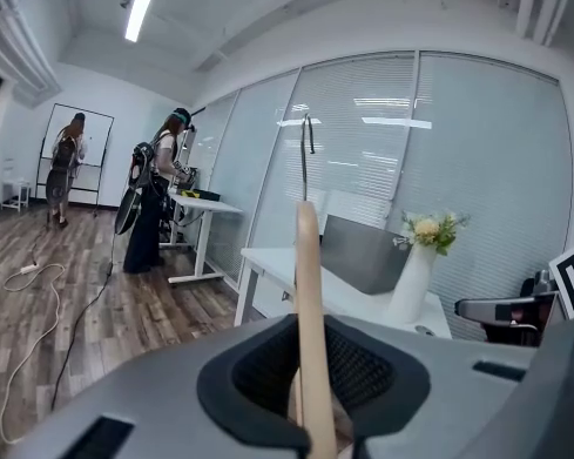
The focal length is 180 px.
- grey container pixel: (363, 257)
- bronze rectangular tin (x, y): Not found
- the surface at (179, 312) compared to the surface at (170, 231), nearer: The surface at (179, 312)
- true distance the surface at (221, 208) to the surface at (269, 190): 47.7 centimeters
